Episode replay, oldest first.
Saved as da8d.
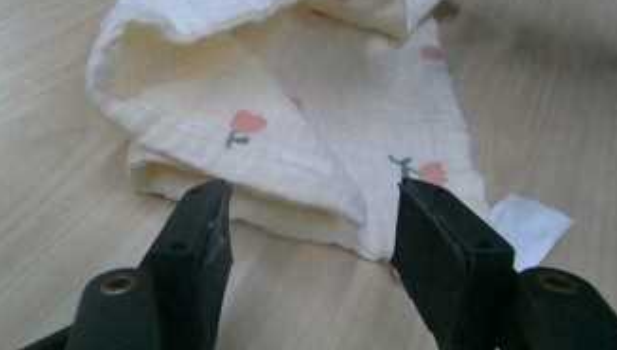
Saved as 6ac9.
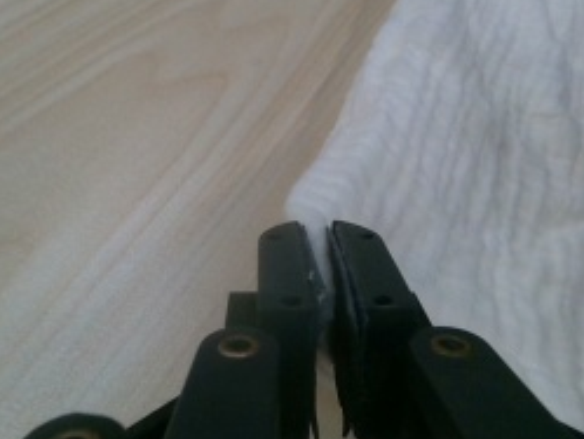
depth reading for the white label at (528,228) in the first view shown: 7.6 inches
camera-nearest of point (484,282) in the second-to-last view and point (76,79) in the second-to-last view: point (484,282) in the second-to-last view
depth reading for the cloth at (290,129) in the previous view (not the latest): 6.2 inches
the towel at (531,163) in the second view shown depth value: 7.6 inches
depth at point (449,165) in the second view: 7.0 inches
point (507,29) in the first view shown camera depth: 12.0 inches
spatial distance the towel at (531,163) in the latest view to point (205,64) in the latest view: 4.9 inches
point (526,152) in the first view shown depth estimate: 9.0 inches
